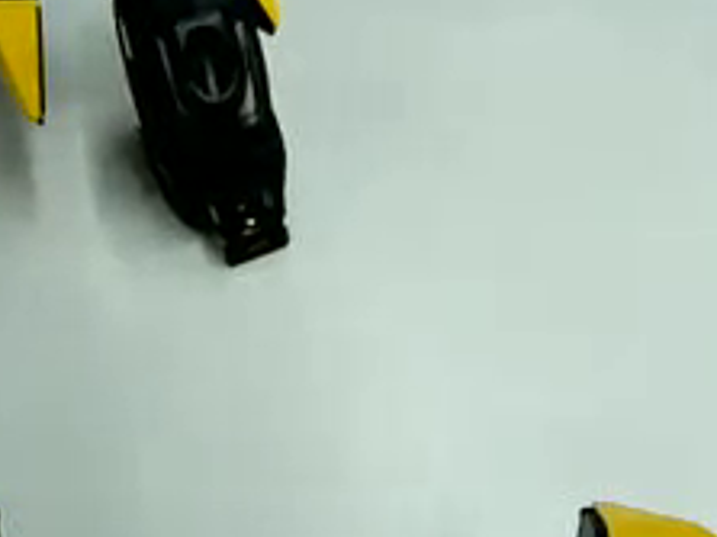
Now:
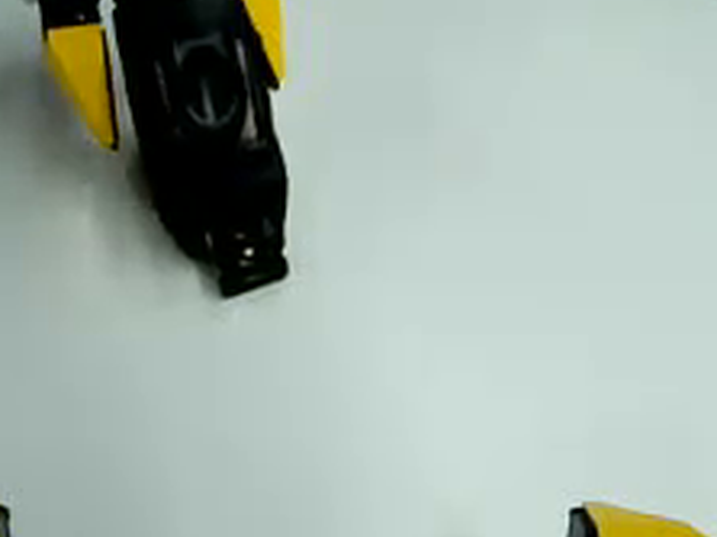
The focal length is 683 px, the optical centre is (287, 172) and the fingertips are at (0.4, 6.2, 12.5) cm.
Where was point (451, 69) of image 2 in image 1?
[434, 51]
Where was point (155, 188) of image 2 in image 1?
[156, 163]
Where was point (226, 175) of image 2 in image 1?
[228, 149]
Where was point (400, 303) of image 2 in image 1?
[394, 274]
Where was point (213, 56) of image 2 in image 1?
[214, 35]
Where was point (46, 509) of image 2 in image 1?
[43, 502]
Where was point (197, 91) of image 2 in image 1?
[201, 69]
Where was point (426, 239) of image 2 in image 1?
[416, 213]
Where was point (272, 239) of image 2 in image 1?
[273, 209]
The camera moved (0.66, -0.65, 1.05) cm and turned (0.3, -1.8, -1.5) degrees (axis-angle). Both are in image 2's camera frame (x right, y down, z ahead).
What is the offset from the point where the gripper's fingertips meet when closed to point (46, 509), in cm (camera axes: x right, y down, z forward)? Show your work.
Match in image 1: (43, 502)
Lens distortion: too large to triangulate
Depth by eye ≈ 16.9 cm
Right of the camera ≈ -6.9 cm
Down from the camera ≈ 9.6 cm
Offset = (right, down, depth) - fingertips = (-6.9, 9.6, 16.9) - (0.4, 6.2, 12.5) = (-7.3, 3.4, 4.4) cm
Is that point where the fingertips would close? no
